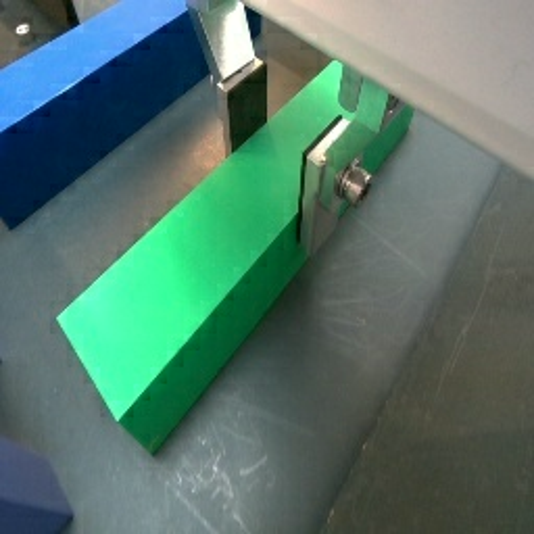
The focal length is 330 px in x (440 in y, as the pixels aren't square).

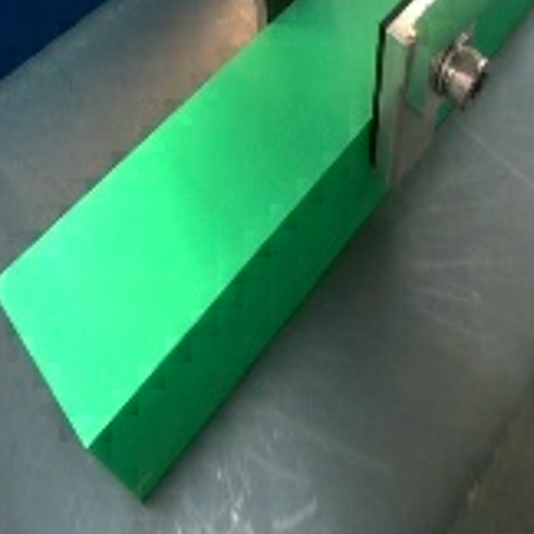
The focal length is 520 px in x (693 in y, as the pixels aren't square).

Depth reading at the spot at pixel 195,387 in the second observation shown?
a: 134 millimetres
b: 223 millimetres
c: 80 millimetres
a: 134 millimetres
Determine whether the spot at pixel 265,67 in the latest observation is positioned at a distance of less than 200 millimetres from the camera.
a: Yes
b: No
a: Yes
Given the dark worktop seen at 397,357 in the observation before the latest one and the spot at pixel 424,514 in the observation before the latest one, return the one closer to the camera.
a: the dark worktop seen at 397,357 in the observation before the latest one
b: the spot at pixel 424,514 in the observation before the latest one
b: the spot at pixel 424,514 in the observation before the latest one
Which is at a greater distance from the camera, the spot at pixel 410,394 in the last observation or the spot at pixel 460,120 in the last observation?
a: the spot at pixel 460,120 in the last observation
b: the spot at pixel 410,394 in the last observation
a: the spot at pixel 460,120 in the last observation
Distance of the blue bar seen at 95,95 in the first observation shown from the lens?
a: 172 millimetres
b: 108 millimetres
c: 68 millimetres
a: 172 millimetres
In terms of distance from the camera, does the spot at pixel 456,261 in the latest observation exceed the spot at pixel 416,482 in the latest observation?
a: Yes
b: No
a: Yes
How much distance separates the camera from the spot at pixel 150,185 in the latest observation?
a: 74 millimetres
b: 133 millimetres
b: 133 millimetres
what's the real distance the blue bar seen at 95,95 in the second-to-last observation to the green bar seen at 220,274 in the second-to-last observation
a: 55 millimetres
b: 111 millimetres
b: 111 millimetres
